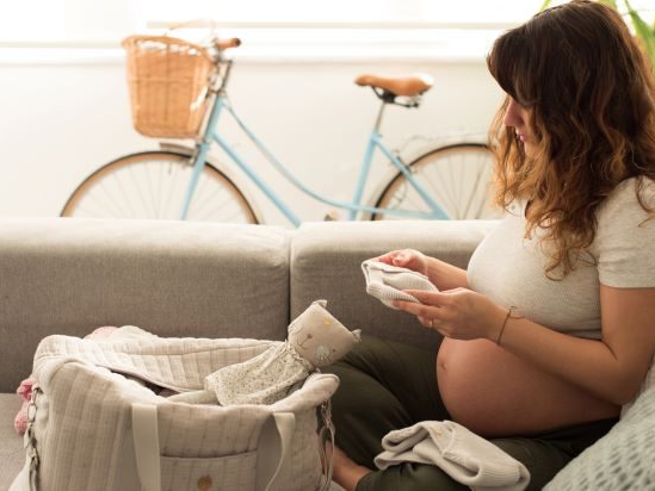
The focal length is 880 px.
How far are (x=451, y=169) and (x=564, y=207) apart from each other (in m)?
1.85

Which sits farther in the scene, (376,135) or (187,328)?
(376,135)

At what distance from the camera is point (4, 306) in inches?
65.7

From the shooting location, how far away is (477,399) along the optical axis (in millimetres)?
1319

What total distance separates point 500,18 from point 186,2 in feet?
3.64

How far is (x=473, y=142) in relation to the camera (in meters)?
2.86

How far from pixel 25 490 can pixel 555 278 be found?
778 millimetres

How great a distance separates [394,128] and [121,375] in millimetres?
1997

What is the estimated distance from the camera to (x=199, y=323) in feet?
5.48

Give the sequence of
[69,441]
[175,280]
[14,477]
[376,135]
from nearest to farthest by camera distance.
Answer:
[69,441] < [14,477] < [175,280] < [376,135]

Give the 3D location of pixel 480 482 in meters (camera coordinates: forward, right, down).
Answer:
(1.12, 0.20, 0.30)

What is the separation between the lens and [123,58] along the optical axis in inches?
122

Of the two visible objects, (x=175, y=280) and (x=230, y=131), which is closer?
(x=175, y=280)

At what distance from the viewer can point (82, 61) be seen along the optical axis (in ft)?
10.2

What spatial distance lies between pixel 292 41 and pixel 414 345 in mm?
1728

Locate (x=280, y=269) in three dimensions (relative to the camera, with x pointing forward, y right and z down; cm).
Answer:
(168, -9, 5)

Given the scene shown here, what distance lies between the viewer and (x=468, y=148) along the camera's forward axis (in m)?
2.87

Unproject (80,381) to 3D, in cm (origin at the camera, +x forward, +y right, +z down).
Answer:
(113, -32, 17)

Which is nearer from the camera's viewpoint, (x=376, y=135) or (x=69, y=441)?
(x=69, y=441)

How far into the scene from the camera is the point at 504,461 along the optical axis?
3.75 ft

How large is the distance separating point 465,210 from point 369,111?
0.50 meters

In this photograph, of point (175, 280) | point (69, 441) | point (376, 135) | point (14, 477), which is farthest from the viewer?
point (376, 135)

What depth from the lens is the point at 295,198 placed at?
3185mm
